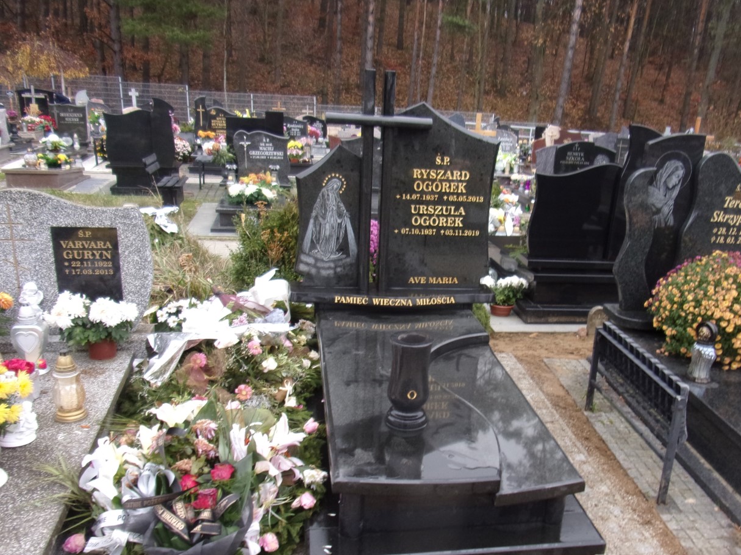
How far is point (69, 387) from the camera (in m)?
2.227
